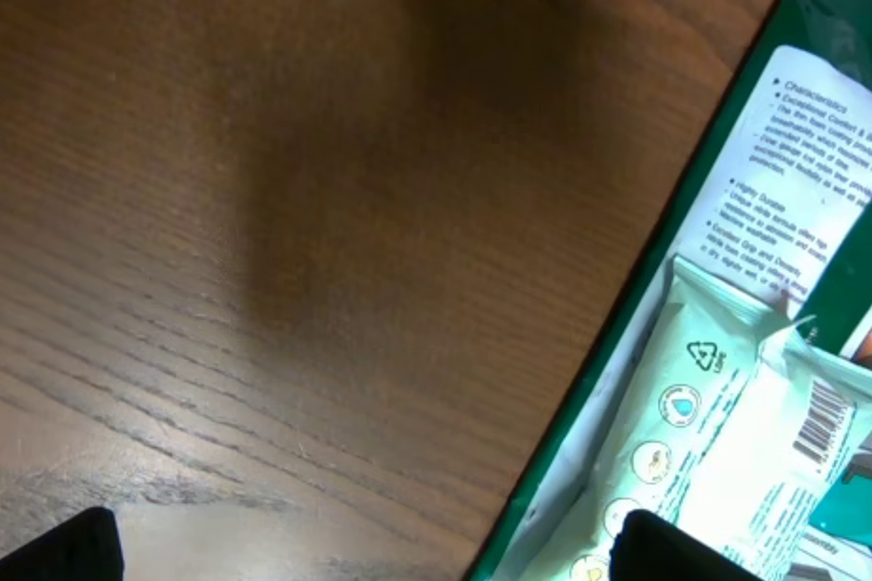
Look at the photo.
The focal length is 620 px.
Approach-axis distance from fingertips to the pale green wipes pack at pixel [746, 417], please. (Unit: inches) A rough figure will do. Leave out the unit.
3
fingertips to the green glove package at pixel [814, 220], forward component along the gripper's pointing direction only? (Unit: inches) A rough figure will do. Leave out the unit.
5
left shift needed to align gripper with the pale green wipes pack at pixel [746, 417]?
No
Could you work out how far sideways the hand must move to line up with the green glove package at pixel [814, 220]? (Unit: inches) A rough figure will do.
6 to the right
